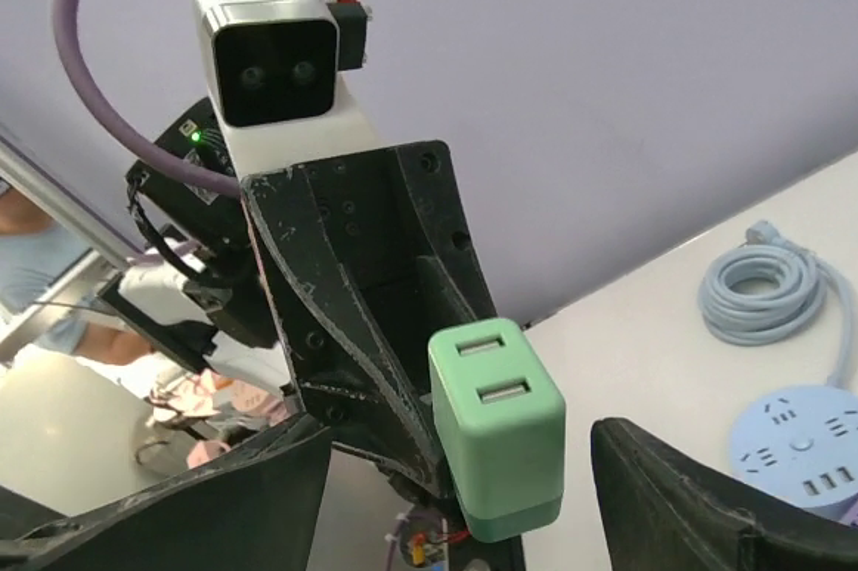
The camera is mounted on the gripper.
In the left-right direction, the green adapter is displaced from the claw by 0.9 cm to the right.
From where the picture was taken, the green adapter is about 13.5 cm away.
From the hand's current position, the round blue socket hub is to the right.
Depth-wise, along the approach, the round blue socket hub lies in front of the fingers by 14.1 cm.
